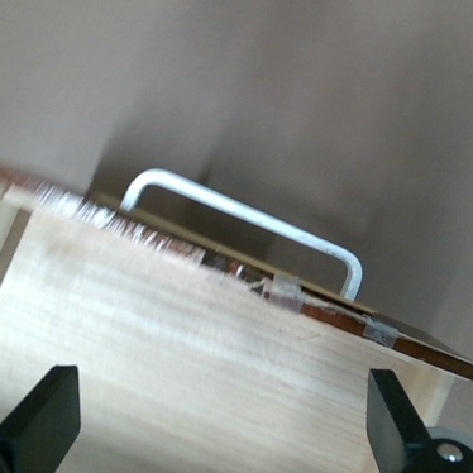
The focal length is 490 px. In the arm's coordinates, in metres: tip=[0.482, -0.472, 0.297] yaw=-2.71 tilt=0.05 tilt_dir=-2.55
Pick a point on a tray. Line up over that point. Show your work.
Tray: at (165, 356)
Spot straight below the gripper: (230, 234)
Offset right in the picture ≈ -0.047 m
Offset up in the picture ≈ -0.066 m
Picture right, in the arm's axes = (cos(yaw), sin(yaw)) = (cos(-2.71), sin(-2.71)) = (-0.908, -0.418)
Picture up, in the arm's axes = (-sin(yaw), cos(yaw)) = (0.418, -0.908)
Move = offset right × picture right + offset up × picture up = -0.047 × (-0.908, -0.418) + (-0.066) × (0.418, -0.908) = (0.015, 0.080) m
New position = tip + move = (0.482, -0.472) + (0.015, 0.080) = (0.497, -0.392) m
Distance to move = √(0.015² + 0.080²) = 0.081 m
Lined up before the move (within 0.02 m)? 0.081 ≥ 0.02, so no
